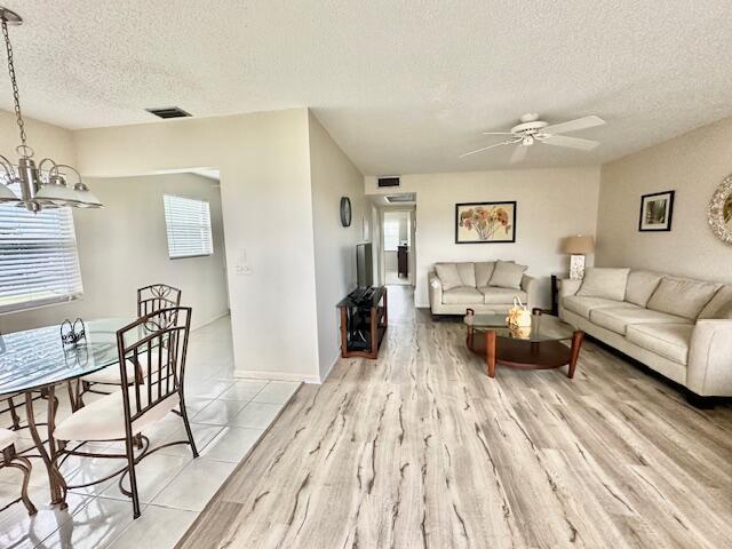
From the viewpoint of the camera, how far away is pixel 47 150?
9.21 feet

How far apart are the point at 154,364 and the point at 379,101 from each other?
2.64m

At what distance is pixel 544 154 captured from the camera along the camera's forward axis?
13.8 feet

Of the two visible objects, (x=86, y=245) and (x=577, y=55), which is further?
(x=86, y=245)

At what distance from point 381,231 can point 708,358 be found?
6238 mm

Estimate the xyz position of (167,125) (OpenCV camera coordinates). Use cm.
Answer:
(-179, -135, 282)

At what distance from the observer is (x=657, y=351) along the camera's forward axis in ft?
8.70

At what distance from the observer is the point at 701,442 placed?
198 cm

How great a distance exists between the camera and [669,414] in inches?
89.9

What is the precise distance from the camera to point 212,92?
7.47 ft

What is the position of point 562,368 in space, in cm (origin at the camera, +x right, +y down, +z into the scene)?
(192, 93, 306)

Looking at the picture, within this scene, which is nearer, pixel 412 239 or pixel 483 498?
pixel 483 498

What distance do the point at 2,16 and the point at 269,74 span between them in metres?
1.22

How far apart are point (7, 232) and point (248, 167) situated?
200 cm

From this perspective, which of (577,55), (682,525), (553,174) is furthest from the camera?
(553,174)

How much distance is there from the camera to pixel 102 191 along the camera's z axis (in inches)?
133

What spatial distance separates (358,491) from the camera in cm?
166

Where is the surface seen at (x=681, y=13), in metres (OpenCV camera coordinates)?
(1.55, -1.29, 1.54)

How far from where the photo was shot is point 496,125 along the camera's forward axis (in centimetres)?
304

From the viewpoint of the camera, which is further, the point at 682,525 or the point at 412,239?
the point at 412,239

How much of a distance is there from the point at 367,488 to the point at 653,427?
202cm

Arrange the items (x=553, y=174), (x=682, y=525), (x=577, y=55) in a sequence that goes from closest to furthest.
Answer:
(x=682, y=525) < (x=577, y=55) < (x=553, y=174)

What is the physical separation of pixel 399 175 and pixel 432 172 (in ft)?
1.85
